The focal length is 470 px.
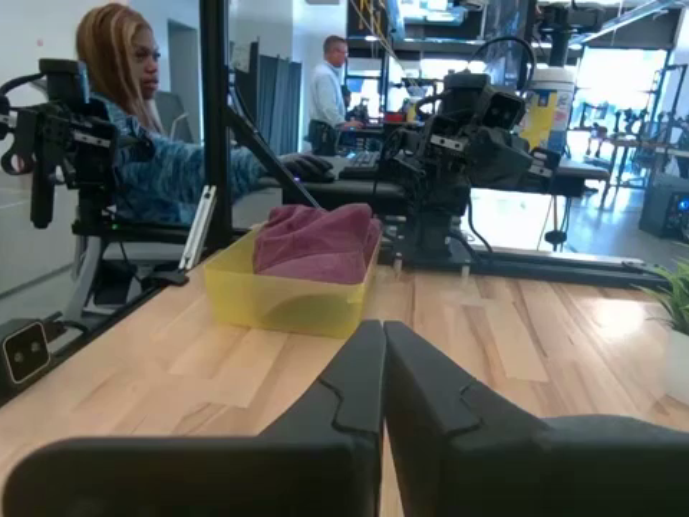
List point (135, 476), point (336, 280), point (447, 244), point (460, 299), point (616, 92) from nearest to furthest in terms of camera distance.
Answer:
point (135, 476)
point (336, 280)
point (460, 299)
point (447, 244)
point (616, 92)

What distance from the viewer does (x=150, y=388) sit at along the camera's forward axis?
41.0cm

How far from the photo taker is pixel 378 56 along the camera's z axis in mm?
4246

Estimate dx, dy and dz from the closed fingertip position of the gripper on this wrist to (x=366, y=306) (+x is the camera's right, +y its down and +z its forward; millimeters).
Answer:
(19, 43, 494)

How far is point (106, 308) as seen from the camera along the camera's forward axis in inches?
22.23

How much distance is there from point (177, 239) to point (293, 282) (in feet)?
1.291

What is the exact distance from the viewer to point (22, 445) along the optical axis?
0.336 m

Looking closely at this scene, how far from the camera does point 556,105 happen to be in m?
1.105

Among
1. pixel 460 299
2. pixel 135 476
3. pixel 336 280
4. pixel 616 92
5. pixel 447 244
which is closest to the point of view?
pixel 135 476

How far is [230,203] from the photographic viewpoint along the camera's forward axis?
0.794m

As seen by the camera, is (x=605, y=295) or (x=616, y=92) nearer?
(x=605, y=295)

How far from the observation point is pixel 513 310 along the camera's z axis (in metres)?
0.614

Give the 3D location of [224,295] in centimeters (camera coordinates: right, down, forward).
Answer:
(-13.5, 4.1, 52.4)

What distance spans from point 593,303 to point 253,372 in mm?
490

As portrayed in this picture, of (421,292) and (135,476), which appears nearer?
(135,476)

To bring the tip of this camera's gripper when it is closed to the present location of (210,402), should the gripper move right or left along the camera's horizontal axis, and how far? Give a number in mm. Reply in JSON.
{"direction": "left", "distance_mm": 125}

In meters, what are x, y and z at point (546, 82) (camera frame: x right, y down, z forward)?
(0.472, -0.411, 1.088)

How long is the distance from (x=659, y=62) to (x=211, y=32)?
4.769 m

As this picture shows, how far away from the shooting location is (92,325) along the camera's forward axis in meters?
0.512

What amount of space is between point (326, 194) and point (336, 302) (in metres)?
0.609

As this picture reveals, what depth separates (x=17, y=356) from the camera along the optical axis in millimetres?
383

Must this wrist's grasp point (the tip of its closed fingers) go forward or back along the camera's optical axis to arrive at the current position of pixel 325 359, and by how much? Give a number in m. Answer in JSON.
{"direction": "forward", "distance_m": 0.365}

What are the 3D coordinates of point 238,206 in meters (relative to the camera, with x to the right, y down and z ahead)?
(-0.207, -0.102, 0.910)

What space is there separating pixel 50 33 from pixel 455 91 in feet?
16.487

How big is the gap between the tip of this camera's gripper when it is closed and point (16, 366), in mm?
399

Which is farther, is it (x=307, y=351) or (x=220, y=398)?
(x=307, y=351)

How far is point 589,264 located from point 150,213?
0.783 m
